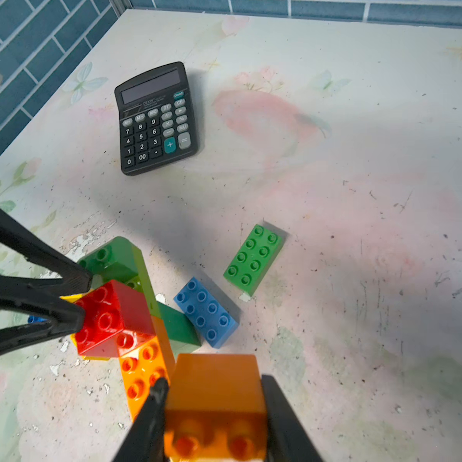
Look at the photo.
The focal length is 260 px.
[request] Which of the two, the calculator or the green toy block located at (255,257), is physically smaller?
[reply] The green toy block
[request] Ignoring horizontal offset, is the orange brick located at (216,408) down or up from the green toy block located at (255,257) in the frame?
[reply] Down
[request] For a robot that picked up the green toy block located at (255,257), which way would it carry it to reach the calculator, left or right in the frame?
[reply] Left
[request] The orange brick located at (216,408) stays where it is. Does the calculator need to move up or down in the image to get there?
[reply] Down
